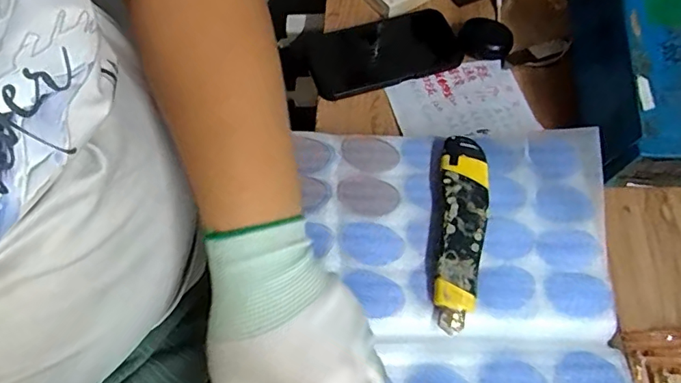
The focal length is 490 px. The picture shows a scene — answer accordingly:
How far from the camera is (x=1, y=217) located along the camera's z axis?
22.6 cm

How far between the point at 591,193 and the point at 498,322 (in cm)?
13.4

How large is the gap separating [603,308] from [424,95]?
269mm

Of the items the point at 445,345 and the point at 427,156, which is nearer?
the point at 445,345

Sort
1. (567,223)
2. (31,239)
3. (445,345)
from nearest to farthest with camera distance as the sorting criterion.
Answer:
(31,239), (445,345), (567,223)

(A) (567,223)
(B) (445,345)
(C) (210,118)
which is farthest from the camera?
(A) (567,223)

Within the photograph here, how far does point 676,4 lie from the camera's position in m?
0.432

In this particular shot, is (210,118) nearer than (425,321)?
Yes

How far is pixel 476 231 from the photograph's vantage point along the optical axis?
1.267 ft

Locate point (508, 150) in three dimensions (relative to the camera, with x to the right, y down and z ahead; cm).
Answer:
(14.5, -3.5, 42.3)

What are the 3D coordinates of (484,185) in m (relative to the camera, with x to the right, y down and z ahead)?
(0.120, -0.005, 0.407)

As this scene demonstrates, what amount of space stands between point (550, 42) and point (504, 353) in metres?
0.378

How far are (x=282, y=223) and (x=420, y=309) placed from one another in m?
0.148

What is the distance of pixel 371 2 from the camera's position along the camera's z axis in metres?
0.580

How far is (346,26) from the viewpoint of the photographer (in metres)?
0.567

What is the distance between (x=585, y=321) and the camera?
0.380 meters

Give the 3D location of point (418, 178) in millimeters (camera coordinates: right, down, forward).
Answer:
(67, -11, 421)

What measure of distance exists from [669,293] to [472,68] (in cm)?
29.3

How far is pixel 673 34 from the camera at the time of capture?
1.364 feet

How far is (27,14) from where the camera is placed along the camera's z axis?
222 millimetres

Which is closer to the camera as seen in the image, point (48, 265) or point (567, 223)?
point (48, 265)

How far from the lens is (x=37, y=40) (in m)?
0.231

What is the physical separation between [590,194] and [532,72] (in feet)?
0.697
